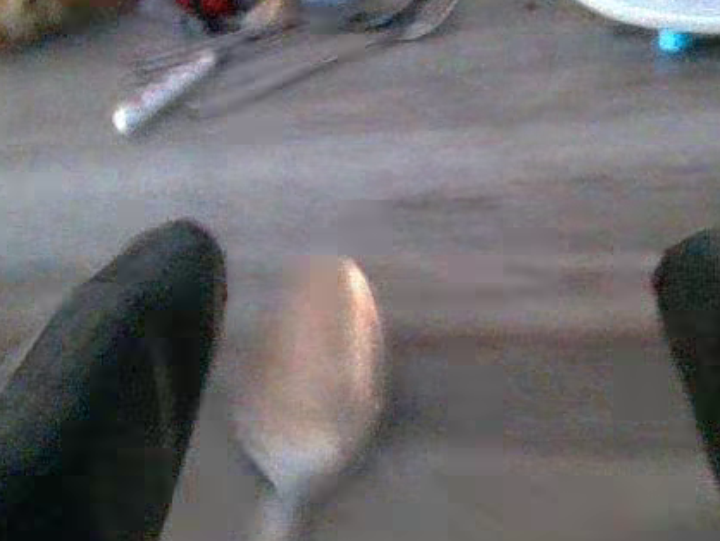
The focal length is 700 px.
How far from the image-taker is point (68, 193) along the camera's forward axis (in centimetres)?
29.7

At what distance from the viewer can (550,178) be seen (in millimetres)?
252

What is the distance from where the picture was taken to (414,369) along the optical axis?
19.1 centimetres

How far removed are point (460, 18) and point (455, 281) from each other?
0.736ft

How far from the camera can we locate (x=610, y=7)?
30.1 cm

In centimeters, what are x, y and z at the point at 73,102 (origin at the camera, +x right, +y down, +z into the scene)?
(-15.2, -8.9, 37.0)

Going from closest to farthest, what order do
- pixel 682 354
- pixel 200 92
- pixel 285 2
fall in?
pixel 682 354 → pixel 200 92 → pixel 285 2

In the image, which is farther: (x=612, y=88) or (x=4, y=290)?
(x=612, y=88)

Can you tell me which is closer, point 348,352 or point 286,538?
point 286,538

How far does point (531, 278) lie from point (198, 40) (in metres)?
0.286

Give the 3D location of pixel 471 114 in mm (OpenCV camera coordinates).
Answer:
(48, -68, 298)

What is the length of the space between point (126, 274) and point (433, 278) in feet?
0.482

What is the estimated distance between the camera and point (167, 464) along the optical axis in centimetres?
8.1

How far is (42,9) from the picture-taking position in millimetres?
433

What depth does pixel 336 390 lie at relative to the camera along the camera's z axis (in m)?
0.185

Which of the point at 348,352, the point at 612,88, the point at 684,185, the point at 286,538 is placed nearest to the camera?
the point at 286,538

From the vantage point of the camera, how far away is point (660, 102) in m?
0.280

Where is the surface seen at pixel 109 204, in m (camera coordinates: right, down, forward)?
(-0.101, -0.027, 0.285)

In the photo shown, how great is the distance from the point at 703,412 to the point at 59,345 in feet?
0.252

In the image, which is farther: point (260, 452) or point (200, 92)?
point (200, 92)

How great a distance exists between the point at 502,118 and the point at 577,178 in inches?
2.19

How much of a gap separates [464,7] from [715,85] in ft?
0.528

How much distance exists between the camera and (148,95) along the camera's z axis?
344 mm
